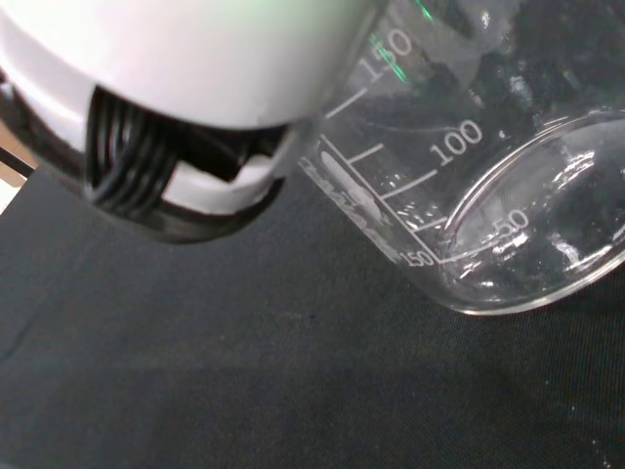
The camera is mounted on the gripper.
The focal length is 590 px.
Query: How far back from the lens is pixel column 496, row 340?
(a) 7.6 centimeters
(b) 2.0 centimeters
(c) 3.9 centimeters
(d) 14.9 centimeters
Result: d
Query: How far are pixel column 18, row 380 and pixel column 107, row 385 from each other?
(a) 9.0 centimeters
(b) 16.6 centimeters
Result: a
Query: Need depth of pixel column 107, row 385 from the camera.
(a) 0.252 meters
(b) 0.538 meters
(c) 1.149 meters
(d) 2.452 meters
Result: a
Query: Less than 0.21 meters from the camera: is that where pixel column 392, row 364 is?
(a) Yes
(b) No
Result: a
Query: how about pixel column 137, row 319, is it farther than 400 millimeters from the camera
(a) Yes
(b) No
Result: b
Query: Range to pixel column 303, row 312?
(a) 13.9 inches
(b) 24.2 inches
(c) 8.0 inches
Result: c
